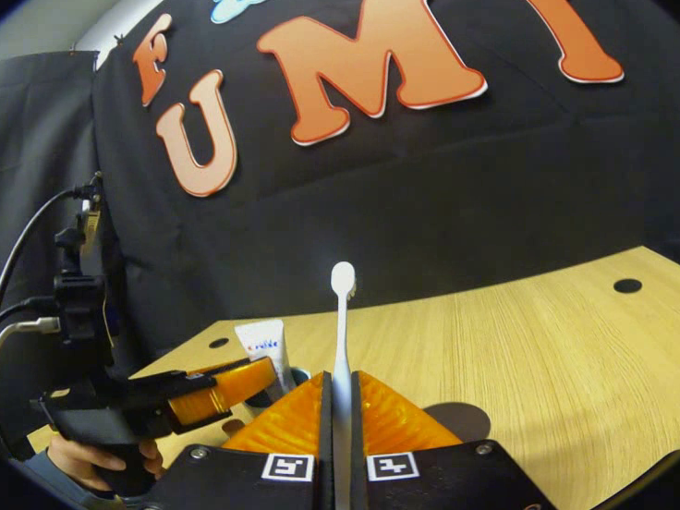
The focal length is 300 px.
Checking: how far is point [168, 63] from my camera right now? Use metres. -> About 0.578 metres.
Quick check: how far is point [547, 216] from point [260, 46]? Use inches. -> ~27.0 inches
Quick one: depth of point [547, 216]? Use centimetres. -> 42.7 centimetres, roughly.
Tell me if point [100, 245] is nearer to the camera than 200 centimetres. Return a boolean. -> true
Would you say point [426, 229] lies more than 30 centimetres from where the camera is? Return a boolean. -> true
